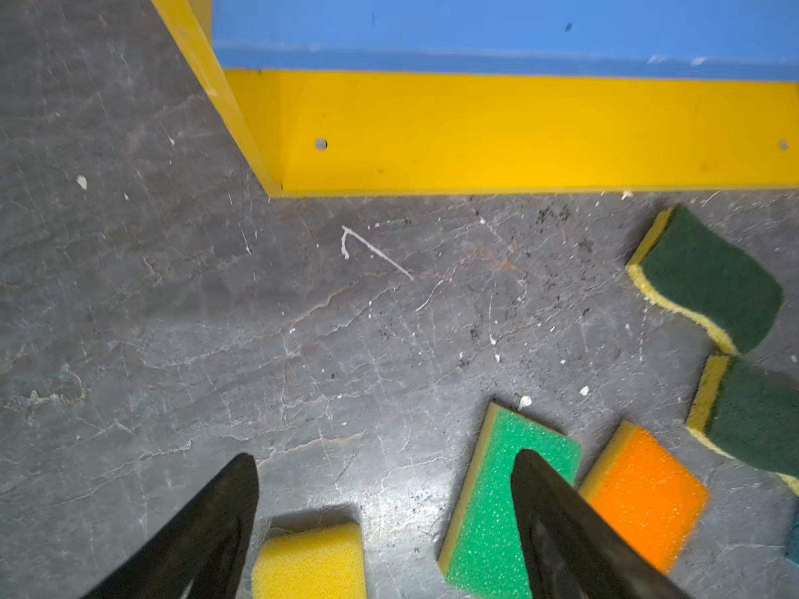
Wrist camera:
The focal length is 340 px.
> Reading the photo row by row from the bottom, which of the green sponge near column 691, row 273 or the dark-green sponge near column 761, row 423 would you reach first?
the dark-green sponge
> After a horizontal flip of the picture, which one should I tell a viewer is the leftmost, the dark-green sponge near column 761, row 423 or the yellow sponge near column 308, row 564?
the dark-green sponge
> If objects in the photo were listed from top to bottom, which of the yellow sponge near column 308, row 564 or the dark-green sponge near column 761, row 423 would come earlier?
the dark-green sponge
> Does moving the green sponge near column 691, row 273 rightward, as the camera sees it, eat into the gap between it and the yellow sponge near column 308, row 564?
no
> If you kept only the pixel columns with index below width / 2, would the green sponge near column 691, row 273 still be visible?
no
